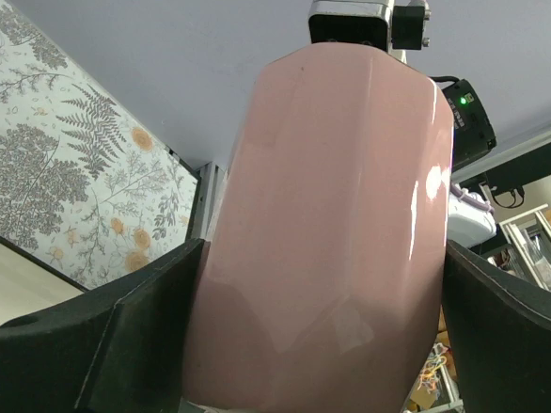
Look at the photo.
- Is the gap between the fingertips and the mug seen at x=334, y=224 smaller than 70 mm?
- yes
